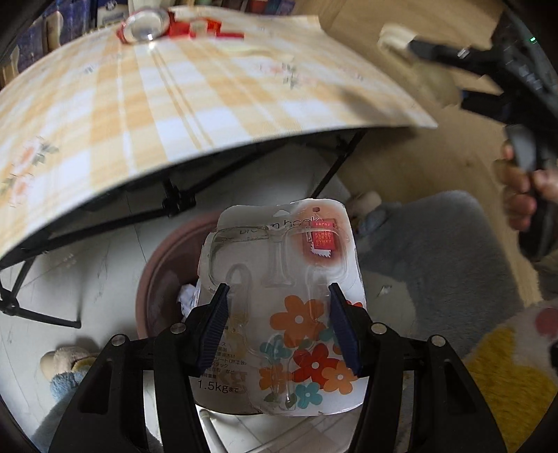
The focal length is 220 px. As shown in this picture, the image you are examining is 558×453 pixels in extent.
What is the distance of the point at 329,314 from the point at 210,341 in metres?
0.067

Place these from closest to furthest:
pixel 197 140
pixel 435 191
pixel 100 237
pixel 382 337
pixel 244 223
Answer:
pixel 382 337 → pixel 197 140 → pixel 244 223 → pixel 100 237 → pixel 435 191

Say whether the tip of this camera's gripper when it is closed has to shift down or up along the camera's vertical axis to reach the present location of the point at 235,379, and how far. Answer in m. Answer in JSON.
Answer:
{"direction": "down", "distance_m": 0.045}

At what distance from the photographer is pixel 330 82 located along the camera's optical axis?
0.751 ft

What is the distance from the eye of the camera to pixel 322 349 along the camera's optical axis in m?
0.103

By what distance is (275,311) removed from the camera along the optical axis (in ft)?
0.380

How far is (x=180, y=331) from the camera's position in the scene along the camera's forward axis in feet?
0.231

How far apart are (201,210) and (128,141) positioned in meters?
0.547

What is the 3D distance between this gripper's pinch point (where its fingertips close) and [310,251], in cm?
3.2

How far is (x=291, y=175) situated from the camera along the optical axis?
0.807 metres

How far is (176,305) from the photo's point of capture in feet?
1.024

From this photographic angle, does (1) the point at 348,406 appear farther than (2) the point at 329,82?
No

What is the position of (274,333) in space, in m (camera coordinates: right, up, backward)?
(-0.002, -0.056, -0.109)

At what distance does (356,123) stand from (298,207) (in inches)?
4.70

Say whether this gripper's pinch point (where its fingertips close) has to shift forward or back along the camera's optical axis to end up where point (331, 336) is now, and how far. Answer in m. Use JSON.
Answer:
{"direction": "back", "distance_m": 0.024}

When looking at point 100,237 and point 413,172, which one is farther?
point 413,172

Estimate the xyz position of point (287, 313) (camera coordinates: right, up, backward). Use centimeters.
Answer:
(0.6, -4.6, -11.5)

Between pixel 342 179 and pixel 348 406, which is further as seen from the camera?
pixel 342 179

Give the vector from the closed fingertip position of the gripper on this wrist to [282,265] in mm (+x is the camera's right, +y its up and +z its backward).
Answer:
(3, 14, -1)

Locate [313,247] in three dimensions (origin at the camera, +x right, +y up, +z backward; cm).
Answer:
(2.3, -1.0, -14.0)

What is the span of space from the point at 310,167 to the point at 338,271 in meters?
0.795

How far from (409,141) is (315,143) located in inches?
17.29

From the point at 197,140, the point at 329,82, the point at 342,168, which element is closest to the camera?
the point at 197,140

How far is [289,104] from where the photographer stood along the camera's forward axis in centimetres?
16.7

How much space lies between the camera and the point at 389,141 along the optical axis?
0.623m

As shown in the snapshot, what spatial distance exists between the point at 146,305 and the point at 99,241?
1.557ft

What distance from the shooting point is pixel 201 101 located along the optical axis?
5.35 inches
